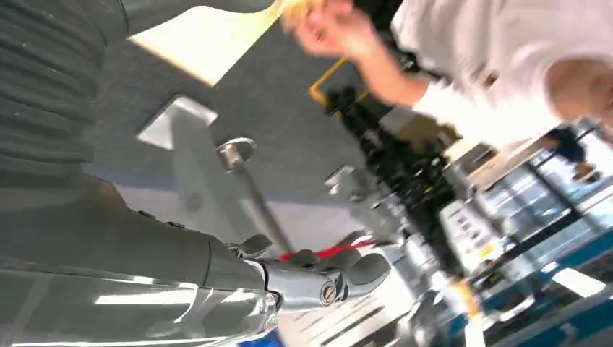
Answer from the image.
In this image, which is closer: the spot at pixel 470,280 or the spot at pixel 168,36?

the spot at pixel 168,36

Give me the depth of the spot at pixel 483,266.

1.68 m

